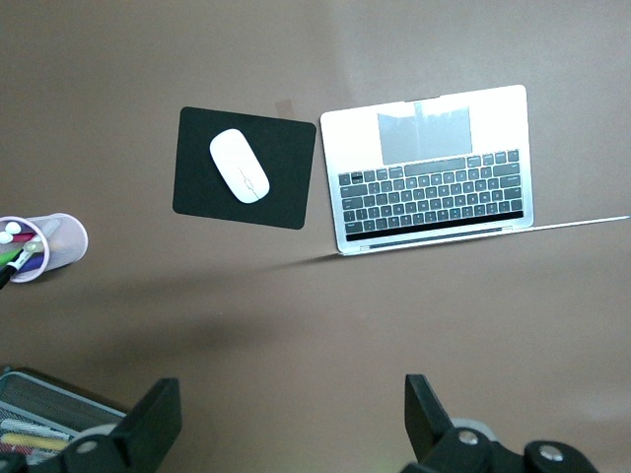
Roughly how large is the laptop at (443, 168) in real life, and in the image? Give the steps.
Actual size: about 30.1 cm
Edge pixels: (329, 185), (529, 157)
Size in pixels = sqrt((529 - 329)^2 + (185 - 157)^2) = 202 px
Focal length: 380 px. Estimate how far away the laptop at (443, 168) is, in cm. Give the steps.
Distance = focal length * actual size / size in pixels = 380 * 30.1 / 202 = 56.6 cm
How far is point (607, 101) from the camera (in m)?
0.555
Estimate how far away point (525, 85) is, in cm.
55.5
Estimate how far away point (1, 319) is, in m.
0.623
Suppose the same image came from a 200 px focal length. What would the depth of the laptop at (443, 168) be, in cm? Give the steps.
Distance = focal length * actual size / size in pixels = 200 * 30.1 / 202 = 29.8 cm
